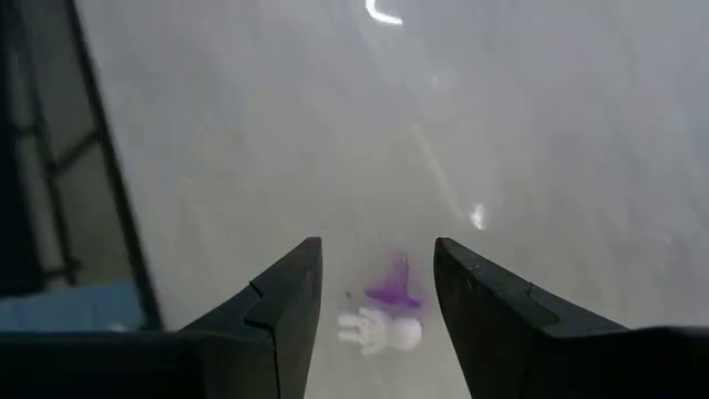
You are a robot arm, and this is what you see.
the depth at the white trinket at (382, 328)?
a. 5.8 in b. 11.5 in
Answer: a
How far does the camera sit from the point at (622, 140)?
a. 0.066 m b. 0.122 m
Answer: b
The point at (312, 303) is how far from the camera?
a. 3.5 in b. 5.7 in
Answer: a
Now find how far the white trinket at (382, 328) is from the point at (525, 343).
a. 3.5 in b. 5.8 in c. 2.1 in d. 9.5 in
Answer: a
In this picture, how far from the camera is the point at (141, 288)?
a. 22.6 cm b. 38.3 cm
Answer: a
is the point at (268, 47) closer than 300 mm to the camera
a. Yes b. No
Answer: a
